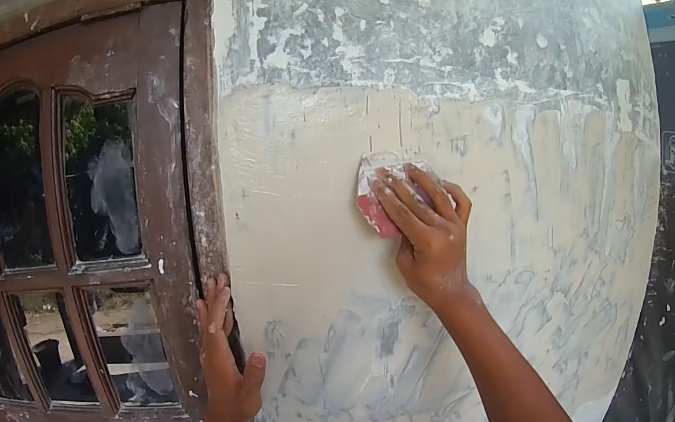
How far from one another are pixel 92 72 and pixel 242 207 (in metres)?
0.256

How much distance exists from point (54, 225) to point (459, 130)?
0.523m

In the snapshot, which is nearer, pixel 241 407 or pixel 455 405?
pixel 241 407

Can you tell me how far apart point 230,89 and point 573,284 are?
609 mm

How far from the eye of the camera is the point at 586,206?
0.501 metres

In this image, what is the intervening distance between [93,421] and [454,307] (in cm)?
54.3

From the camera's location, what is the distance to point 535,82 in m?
0.442

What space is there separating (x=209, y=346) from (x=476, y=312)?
0.951ft

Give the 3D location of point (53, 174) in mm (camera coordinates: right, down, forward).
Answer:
(-347, -53, 333)

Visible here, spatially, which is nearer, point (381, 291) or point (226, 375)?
point (226, 375)

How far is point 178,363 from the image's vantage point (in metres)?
0.402

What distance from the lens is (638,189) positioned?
1.801 feet

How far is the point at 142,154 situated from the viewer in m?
0.361

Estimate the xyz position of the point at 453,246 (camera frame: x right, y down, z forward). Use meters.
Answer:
(0.119, 0.035, 0.348)

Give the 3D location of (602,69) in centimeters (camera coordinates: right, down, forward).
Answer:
(48.7, -27.1, 48.2)

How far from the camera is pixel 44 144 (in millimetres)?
328

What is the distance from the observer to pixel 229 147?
35.4 cm

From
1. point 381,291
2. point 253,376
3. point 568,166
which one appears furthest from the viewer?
point 568,166

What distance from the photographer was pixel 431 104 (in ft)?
1.333

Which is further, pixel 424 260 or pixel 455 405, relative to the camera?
pixel 455 405

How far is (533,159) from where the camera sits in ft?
1.498

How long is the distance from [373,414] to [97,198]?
47.1 cm

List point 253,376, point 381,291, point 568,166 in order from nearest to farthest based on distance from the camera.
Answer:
point 253,376
point 381,291
point 568,166
